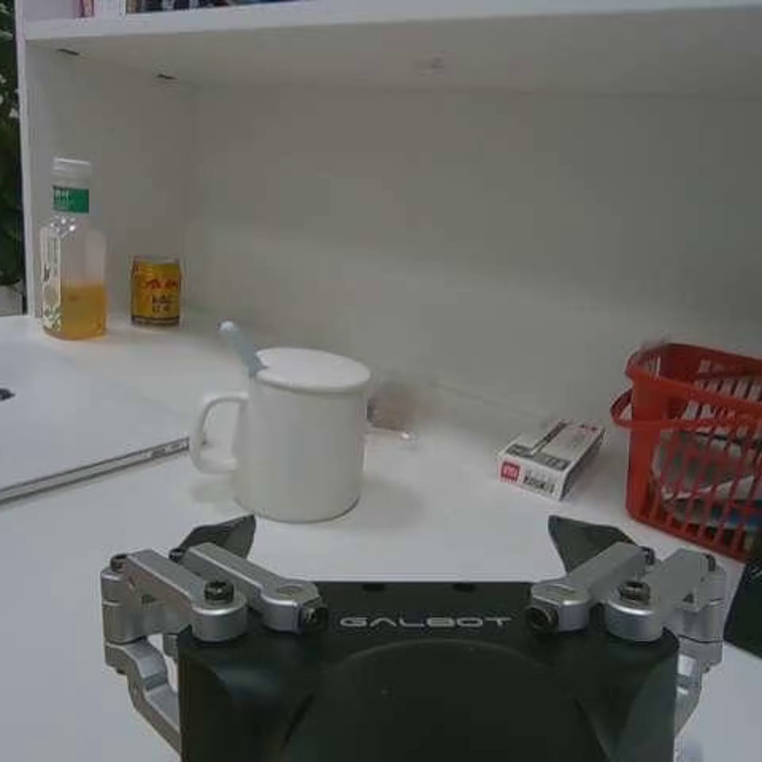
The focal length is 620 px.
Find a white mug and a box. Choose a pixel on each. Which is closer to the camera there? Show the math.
White mug: at (294, 467), depth ≈ 39.6 cm
Box: at (542, 461), depth ≈ 50.2 cm
Comparison: 39.6 < 50.2
Answer: white mug
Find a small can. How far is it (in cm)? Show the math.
Pixel: (153, 277)
Edges: (156, 259), (156, 324)
Size in the image = 324 - 259 = 65 px
Physical size ≈ 8.5 cm
Distance from the camera = focal length × physical size / size in the image = 620 × 8.5 / 65 = 81.1 cm
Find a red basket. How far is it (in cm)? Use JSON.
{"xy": [707, 424], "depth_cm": 40.7}
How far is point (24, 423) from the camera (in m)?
0.47
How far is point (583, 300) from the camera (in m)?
0.62
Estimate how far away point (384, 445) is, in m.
0.55
